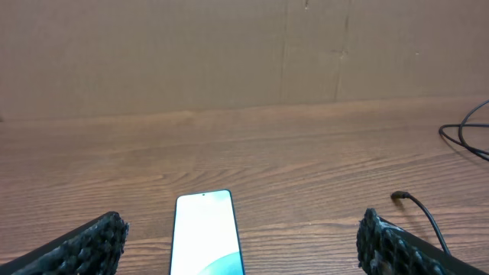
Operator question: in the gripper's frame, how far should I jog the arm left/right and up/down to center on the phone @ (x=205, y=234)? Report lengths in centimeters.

Left: 4.5cm and down: 15.7cm

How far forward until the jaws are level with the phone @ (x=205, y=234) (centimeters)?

13.9cm

